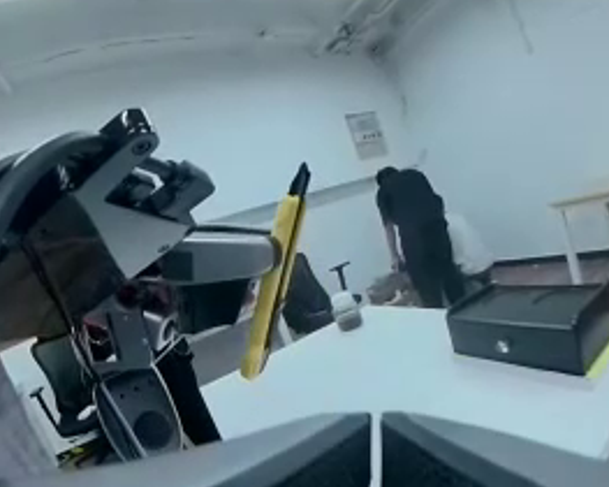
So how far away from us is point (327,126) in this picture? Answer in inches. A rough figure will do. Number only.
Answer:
136
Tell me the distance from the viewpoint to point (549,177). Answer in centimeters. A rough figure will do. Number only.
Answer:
259
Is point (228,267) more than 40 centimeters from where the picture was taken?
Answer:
no
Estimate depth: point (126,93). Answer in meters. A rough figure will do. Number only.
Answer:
2.75
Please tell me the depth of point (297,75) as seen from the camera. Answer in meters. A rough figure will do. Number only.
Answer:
3.39
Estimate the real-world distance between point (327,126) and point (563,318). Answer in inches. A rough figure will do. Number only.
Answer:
132
